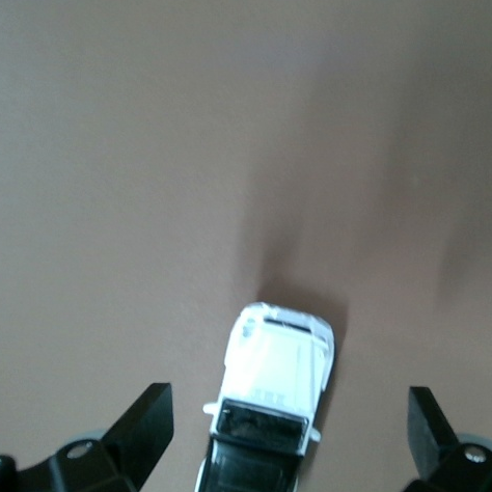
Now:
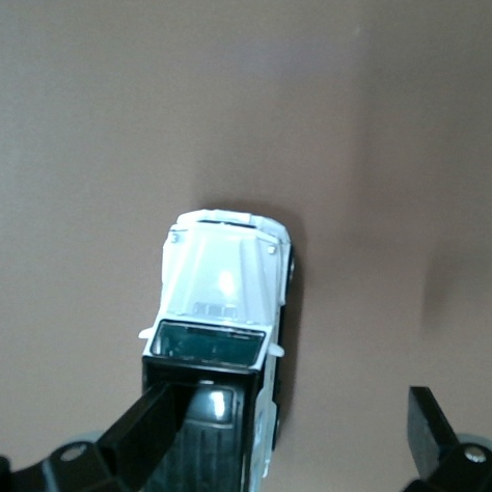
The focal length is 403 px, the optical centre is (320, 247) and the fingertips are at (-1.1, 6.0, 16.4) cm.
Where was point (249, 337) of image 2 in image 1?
[295, 423]
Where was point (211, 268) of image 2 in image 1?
[271, 362]
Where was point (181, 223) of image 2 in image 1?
[247, 317]
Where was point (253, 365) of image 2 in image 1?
[299, 450]
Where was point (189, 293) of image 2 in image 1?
[251, 381]
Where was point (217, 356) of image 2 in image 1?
[269, 437]
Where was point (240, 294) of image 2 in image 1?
[291, 386]
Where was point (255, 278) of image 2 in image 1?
[306, 375]
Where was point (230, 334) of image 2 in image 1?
[280, 418]
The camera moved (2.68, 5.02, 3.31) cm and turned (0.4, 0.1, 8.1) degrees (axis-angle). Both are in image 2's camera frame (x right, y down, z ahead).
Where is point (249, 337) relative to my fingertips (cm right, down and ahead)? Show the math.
In image 1: (295, 423)
Lens distortion: small
With the camera's turn undone = (295, 423) rotated by (-0.4, -0.1, -8.1) degrees = (320, 428)
Parallax in y = 428 - 337 = 91 px
Pixels from centre = 428 - 247 = 181 px
Depth = (focal length × move down - pixels from centre × move ahead) / parallax = (403 × 5.02 - 181 × 3.31) / 91 = (2023.06 - 599.11) / 91 = 1423.95 / 91 = 15.6 cm
Right of the camera = (x - centre x) × depth / focal length = (249 - 320) × 15.6 / 403 = -2.7 cm
Down from the camera = (y - centre y) × depth / focal length = (337 - 247) × 15.6 / 403 = 3.5 cm
From the fingertips = (right, down, depth) - fingertips = (-2.7, 3.5, 15.6) - (-1.1, 6.0, 16.4) = (-1.6, -2.5, -0.8) cm
Between the fingers? no
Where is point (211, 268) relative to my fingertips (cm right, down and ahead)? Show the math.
In image 1: (271, 362)
Lens distortion: small
With the camera's turn undone = (271, 362) rotated by (-0.4, -0.1, -8.1) degrees = (287, 371)
Parallax in y = 371 - 268 = 103 px
Pixels from centre = 371 - 247 = 124 px
Depth = (focal length × move down - pixels from centre × move ahead) / parallax = (403 × 5.02 - 124 × 3.31) / 103 = (2023.06 - 410.44) / 103 = 1612.62 / 103 = 15.7 cm
Right of the camera = (x - centre x) × depth / focal length = (211 - 320) × 15.7 / 403 = -4.2 cm
Down from the camera = (y - centre y) × depth / focal length = (268 - 247) × 15.7 / 403 = 0.8 cm
From the fingertips = (right, down, depth) - fingertips = (-4.2, 0.8, 15.7) - (-1.1, 6.0, 16.4) = (-3.1, -5.2, -0.7) cm
Between the fingers? no
